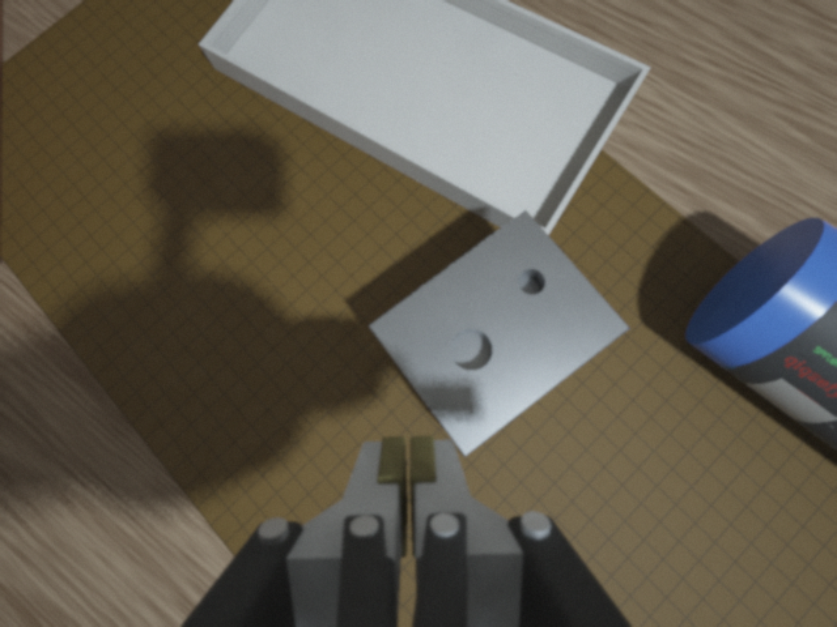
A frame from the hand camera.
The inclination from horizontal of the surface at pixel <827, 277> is 4°.
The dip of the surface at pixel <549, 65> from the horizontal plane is 0°.
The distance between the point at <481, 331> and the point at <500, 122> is 0.13 meters.
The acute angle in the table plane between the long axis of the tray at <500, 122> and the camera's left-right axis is 32°.
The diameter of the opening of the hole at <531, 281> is 0.01 meters.
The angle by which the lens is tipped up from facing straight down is 12°.
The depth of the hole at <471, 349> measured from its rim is 0.01 meters.
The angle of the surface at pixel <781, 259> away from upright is 0°.
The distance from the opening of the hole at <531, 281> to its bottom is 0.01 meters.
